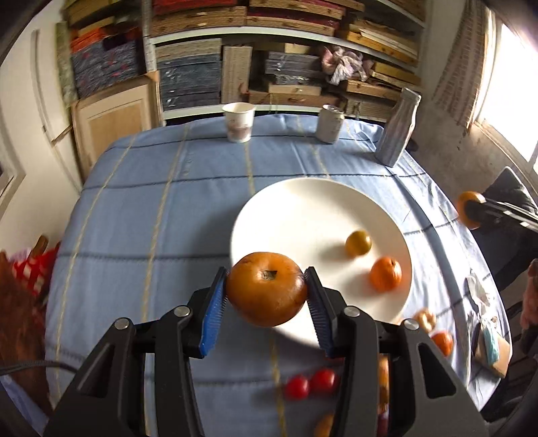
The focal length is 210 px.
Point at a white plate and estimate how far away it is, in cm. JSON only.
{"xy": [303, 219], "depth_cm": 31.0}
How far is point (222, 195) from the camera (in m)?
0.344
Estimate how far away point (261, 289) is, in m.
0.099
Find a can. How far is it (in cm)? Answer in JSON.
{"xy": [331, 116], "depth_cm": 43.4}
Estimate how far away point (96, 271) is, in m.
0.227
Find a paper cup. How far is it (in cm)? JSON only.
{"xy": [239, 114], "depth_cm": 39.8}
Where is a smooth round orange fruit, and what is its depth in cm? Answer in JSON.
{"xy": [266, 285], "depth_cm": 10.0}
